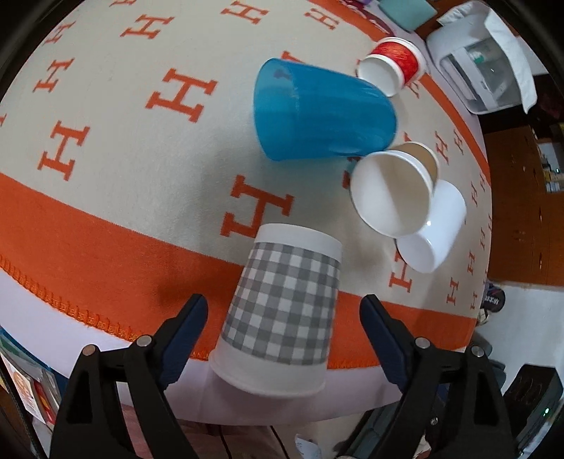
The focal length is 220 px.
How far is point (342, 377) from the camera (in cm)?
18.4
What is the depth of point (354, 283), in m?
0.182
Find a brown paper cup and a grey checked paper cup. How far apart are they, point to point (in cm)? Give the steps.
Brown paper cup: pixel (391, 190), depth ≈ 14.7 cm
Grey checked paper cup: pixel (282, 311), depth ≈ 9.5 cm
Offset across the image ≈ 10.9 cm
Depth offset = 14.7 - 9.5 = 5.2 cm
Total distance = sqrt(offset across the image^2 + depth offset^2) = sqrt(10.9^2 + 5.2^2) = 12.1 cm
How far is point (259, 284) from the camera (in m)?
0.103
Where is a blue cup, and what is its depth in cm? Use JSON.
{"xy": [317, 113], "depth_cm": 10.4}
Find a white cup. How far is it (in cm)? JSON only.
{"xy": [437, 230], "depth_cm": 15.9}
